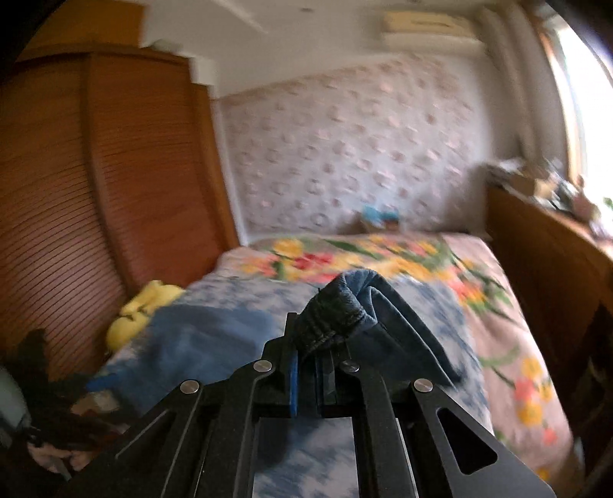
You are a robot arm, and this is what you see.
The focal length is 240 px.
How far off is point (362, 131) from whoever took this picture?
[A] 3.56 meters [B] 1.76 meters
[B]
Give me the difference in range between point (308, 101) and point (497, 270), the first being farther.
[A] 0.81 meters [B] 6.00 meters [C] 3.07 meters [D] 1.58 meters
[A]
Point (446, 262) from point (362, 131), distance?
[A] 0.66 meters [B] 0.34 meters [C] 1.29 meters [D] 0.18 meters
[C]
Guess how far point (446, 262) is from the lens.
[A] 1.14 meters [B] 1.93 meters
[A]
